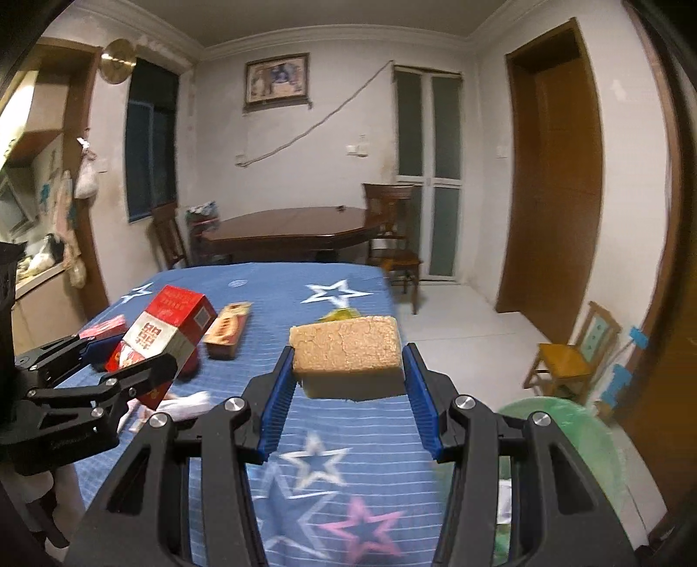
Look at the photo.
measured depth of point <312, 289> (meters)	0.6
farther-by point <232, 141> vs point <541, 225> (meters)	0.5
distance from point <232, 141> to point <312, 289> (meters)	2.1
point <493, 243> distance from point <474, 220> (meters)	0.4
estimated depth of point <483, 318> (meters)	1.8
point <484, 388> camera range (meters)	1.2
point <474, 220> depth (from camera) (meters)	2.2
